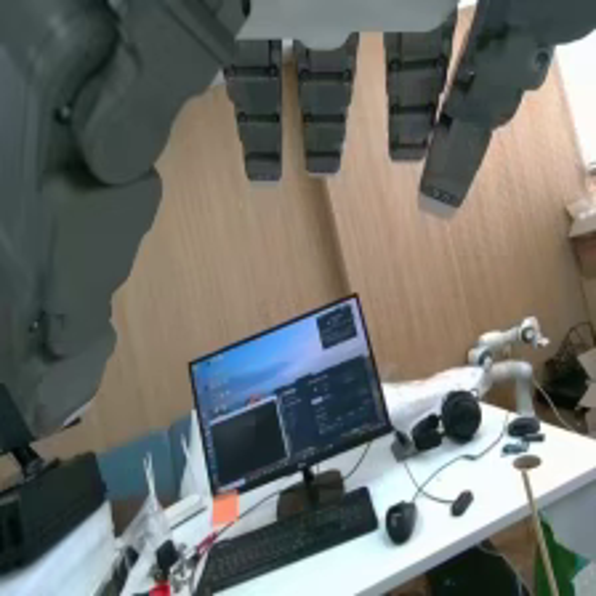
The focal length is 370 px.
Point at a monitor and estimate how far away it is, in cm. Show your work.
Pixel: (291, 397)
Endpoints: (200, 433), (373, 363)
Span in the image = sqrt((373 - 200)**2 + (433 - 363)**2) = 187 px
Physical span ~ 53.1 cm
Distance = focal length * physical span / span in the image = 370 * 53.1 / 187 = 105.1 cm
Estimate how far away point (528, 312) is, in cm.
289.4
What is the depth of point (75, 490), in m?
1.085
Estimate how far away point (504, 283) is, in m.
2.878
